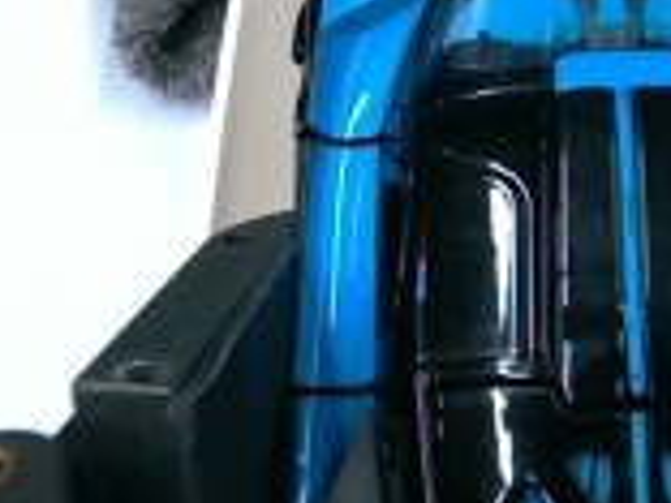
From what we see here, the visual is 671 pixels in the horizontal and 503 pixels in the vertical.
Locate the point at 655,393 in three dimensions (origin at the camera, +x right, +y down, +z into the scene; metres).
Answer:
(0.026, 0.012, 0.073)

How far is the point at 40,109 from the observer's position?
1.128ft

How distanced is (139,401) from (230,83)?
98 mm

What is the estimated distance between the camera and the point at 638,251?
7.6 centimetres

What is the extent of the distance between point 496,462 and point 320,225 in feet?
0.09

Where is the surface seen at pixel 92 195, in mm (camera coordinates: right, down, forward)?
(-77, -19, 327)

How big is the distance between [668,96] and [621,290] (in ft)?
0.06

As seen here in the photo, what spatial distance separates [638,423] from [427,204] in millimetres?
26

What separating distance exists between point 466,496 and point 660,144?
34 millimetres

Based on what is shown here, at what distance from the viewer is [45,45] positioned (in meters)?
0.35

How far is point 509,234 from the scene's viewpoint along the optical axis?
0.262 ft

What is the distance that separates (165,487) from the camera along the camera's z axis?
6.9cm

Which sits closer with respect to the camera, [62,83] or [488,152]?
[488,152]

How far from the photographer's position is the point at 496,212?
81mm

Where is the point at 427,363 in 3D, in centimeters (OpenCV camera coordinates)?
(0.8, 0.9, 8.0)

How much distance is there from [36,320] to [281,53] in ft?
0.57

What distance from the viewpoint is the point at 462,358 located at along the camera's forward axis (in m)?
0.08

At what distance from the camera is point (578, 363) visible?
75 mm

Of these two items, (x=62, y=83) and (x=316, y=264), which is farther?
(x=62, y=83)

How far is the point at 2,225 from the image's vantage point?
32.9 cm
